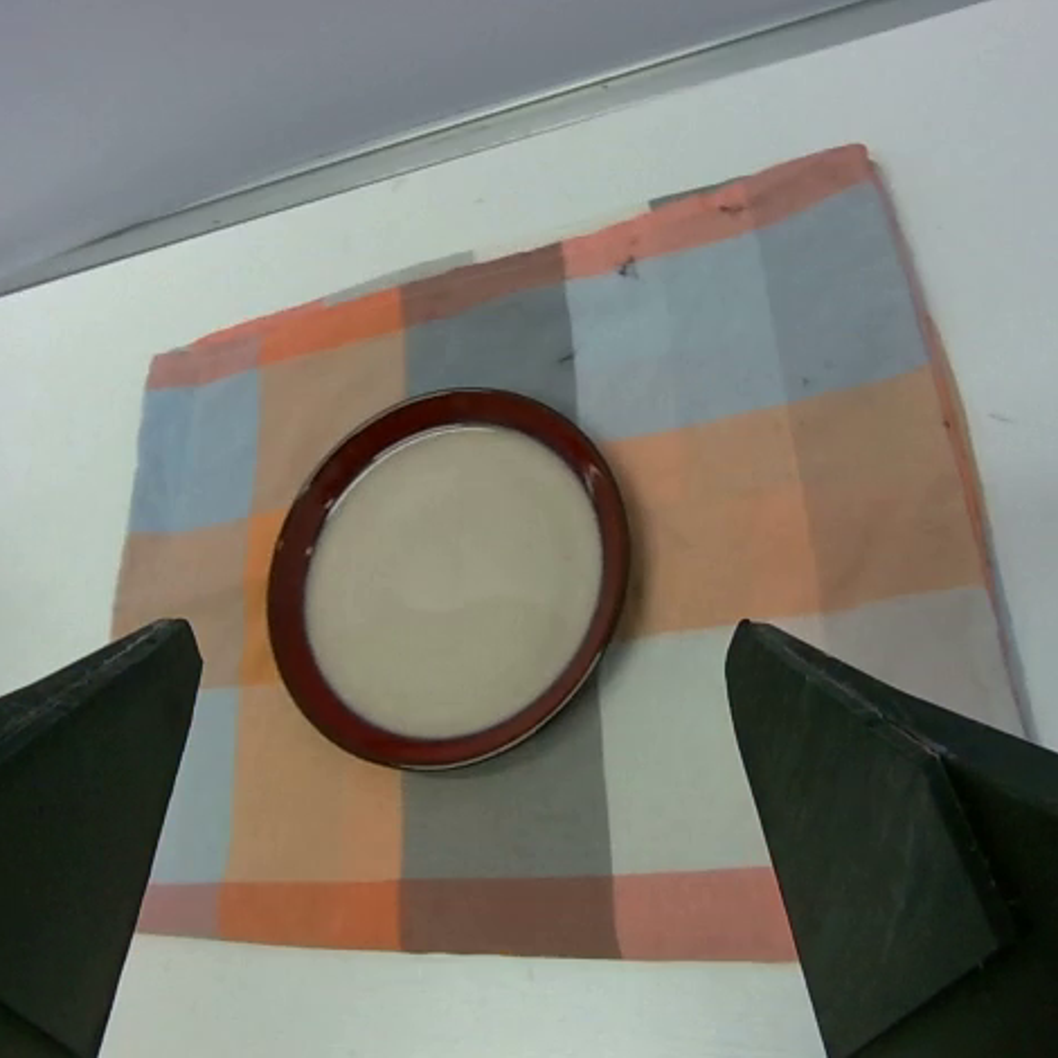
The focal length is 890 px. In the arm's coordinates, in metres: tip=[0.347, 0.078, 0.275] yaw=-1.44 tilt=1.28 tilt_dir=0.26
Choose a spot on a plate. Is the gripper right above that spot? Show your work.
Plate: pixel (451, 563)
Going straight down, the gripper lands at: (717, 787)
Gap right in the image ≈ -0.126 m
Gap up in the image ≈ 0.119 m
Image right, in the arm's axes = (cos(yaw), sin(yaw)) = (cos(-1.44), sin(-1.44)) = (0.130, -0.991)
Image up, in the arm's axes = (-sin(yaw), cos(yaw)) = (0.991, 0.130)
Move = gap right × image right + gap up × image up = -0.126 × (0.130, -0.991) + 0.119 × (0.991, 0.130) = (0.102, 0.140) m
New position = tip + move = (0.347, 0.078) + (0.102, 0.140) = (0.449, 0.218) m
Length of the move = √(0.102² + 0.140²) = 0.173 m
Lined up (within 0.02 m)? 0.173 ≥ 0.02, so no
